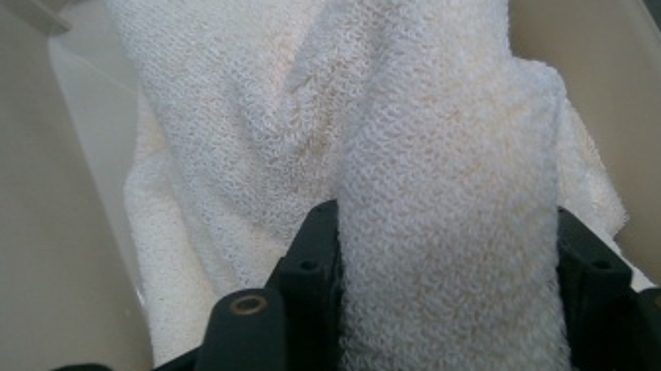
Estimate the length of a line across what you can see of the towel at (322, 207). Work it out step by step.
True span ≈ 16.5 cm
Opposite edges: (128, 207), (620, 207)
Span in pixels = 620 − 128 = 492 px
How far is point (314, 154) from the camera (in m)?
0.10
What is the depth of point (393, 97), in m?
0.08
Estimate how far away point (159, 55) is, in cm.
10.2
